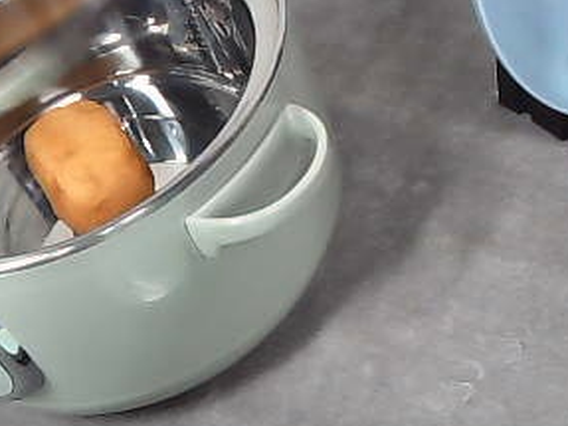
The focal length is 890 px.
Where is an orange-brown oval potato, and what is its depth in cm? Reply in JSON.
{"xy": [90, 171], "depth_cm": 43.6}
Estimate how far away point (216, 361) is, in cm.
42.7
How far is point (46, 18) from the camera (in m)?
0.496
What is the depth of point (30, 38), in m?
0.499
